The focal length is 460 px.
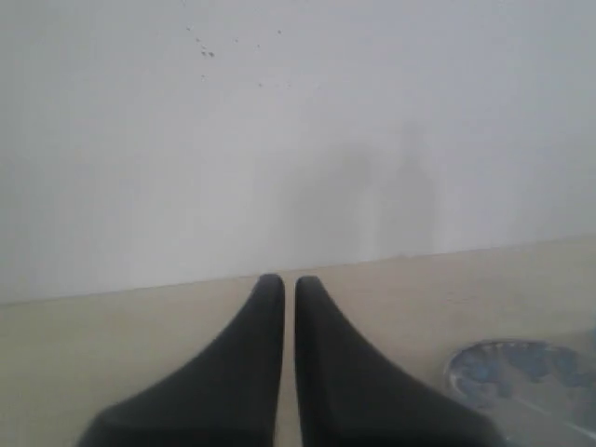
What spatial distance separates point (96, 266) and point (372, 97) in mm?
452

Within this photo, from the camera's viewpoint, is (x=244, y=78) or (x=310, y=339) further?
(x=244, y=78)

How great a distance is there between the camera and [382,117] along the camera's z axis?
65.9 centimetres

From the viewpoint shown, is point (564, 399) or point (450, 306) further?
point (450, 306)

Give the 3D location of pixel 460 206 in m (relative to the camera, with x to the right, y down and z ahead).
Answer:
(0.264, 0.005, 0.738)

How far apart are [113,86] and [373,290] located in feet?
1.443

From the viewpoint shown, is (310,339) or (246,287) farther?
(246,287)

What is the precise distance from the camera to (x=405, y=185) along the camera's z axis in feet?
2.310

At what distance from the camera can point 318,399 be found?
61 mm

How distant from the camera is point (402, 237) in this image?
0.734 meters

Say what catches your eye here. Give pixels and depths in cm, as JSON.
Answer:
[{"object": "plate", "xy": [521, 372], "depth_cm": 47.8}]

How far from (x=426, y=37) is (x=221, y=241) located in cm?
40.4

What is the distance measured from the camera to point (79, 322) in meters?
0.605

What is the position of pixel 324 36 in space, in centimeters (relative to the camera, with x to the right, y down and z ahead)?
(3.7, -21.8, 60.4)

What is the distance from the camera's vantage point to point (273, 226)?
2.226 ft

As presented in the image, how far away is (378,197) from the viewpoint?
2.302 ft

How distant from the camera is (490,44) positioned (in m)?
0.651

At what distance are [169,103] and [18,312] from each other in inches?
14.10
